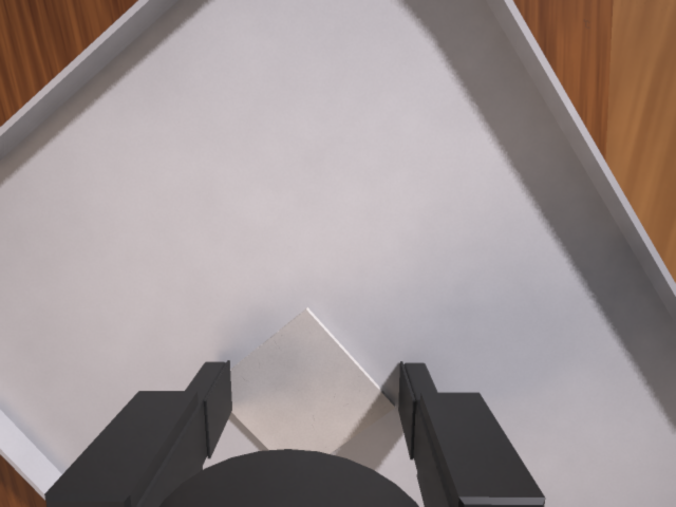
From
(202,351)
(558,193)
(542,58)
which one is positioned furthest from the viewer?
(202,351)

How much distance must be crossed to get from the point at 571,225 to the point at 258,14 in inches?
5.35

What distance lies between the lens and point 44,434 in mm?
188

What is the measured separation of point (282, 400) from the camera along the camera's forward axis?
174 millimetres

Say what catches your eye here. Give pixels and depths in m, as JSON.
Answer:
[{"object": "tile", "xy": [304, 390], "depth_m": 0.172}, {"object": "tray", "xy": [341, 216], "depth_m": 0.157}]

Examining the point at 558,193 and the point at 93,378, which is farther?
the point at 93,378

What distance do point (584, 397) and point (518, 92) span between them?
124 mm

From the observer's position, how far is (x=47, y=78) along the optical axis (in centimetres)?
15.4

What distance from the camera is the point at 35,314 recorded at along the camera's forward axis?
174 millimetres

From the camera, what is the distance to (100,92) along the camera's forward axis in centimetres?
15.1

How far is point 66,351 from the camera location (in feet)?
0.581

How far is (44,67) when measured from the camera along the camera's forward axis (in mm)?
153

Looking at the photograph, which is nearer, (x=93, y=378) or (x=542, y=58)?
(x=542, y=58)

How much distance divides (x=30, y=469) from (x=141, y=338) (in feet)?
0.265

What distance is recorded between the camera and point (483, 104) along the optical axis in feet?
0.474

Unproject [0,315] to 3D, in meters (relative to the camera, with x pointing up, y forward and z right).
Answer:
(-0.026, 0.175, -0.144)

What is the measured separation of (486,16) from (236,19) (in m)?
0.086

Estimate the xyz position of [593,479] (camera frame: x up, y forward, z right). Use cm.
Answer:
(-9.7, 17.6, 10.9)
